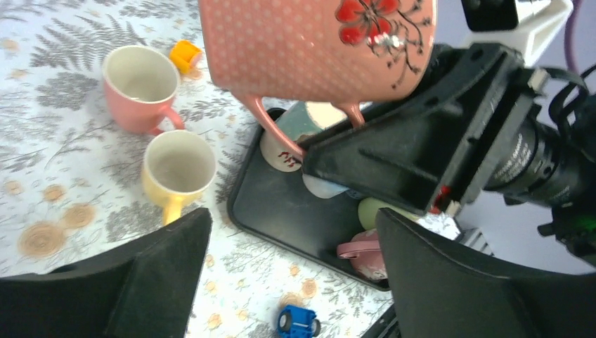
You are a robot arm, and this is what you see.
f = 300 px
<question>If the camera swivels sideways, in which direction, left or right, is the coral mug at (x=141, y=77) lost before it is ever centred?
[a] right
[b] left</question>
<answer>[a] right</answer>
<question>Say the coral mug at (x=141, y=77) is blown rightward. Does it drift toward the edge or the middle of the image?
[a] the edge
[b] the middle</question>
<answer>[b] the middle</answer>
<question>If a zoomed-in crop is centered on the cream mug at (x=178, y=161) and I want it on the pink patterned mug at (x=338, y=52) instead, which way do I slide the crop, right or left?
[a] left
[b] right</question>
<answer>[b] right</answer>
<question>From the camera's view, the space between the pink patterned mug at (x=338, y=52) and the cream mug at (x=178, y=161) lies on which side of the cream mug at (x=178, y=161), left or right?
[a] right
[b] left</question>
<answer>[a] right</answer>
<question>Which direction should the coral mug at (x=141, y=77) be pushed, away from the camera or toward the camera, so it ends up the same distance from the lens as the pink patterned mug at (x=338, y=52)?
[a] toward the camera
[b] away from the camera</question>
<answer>[a] toward the camera</answer>
